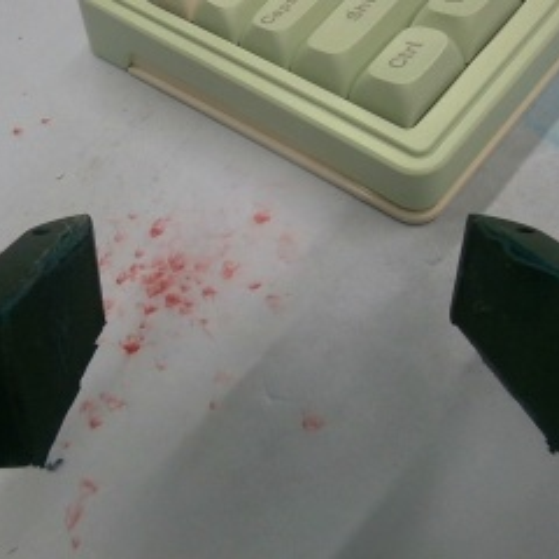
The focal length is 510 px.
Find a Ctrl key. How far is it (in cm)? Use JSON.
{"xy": [418, 66], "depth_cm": 11.3}
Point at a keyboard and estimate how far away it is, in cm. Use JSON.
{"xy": [383, 87], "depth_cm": 11.5}
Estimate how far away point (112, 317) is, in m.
0.142
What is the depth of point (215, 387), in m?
0.125
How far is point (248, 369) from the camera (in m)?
0.125
